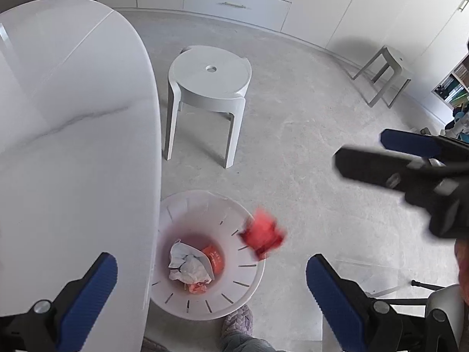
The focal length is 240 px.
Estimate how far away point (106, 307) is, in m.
0.19
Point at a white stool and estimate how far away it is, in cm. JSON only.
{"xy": [210, 78], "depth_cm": 71.0}
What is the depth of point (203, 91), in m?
0.69
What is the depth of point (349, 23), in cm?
120.9
